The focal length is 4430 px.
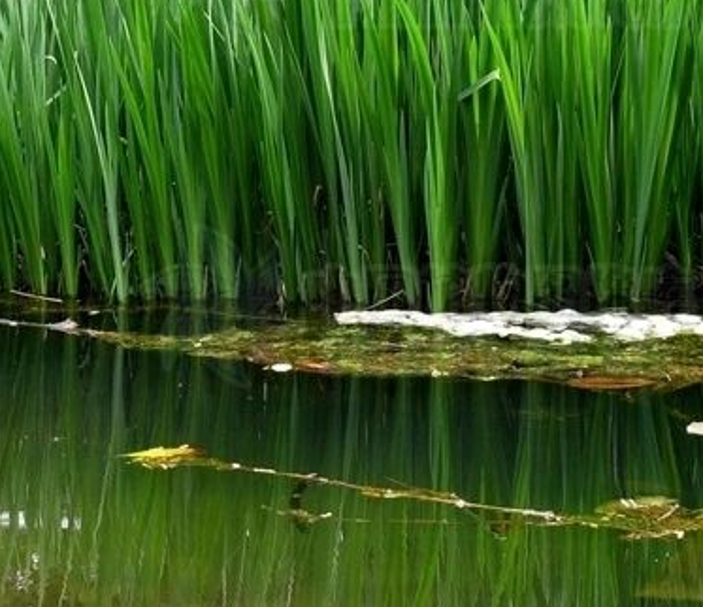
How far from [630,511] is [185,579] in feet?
2.58

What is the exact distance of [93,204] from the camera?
9.21 meters

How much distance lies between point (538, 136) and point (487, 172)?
15 cm

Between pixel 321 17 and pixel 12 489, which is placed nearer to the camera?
pixel 12 489

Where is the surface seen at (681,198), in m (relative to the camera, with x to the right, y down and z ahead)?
(0.67, -0.21, 9.05)

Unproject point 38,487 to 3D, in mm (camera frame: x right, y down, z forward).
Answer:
(-474, 279, 6732)

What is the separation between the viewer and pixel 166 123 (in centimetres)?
904

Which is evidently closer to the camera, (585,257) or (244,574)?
(244,574)

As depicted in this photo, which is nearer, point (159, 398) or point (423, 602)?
point (423, 602)

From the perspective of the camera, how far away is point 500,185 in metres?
9.09

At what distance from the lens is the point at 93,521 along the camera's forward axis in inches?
251

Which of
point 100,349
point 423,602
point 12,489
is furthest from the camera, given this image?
point 100,349

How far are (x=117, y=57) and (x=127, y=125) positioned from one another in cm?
26

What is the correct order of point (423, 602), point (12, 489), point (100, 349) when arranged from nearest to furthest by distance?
point (423, 602), point (12, 489), point (100, 349)

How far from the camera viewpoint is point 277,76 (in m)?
8.93

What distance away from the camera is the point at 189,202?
9.13m

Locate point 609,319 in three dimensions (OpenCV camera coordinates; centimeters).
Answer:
(50, 3, 864)

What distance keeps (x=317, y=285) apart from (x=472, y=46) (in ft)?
2.79

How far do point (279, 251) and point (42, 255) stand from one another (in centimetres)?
55

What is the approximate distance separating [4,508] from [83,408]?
3.68 ft

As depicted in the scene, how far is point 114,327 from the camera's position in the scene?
890 cm

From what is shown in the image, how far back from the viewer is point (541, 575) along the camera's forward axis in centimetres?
582

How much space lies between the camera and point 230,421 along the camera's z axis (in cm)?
735
